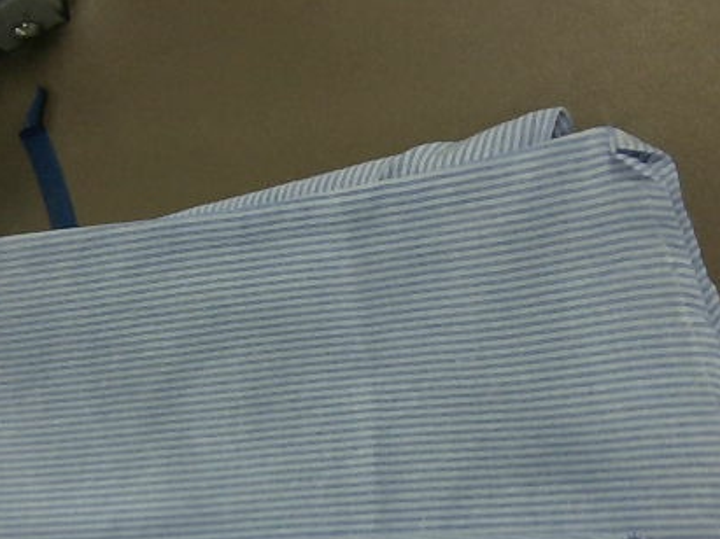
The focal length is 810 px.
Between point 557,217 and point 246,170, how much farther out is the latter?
0.035 metres
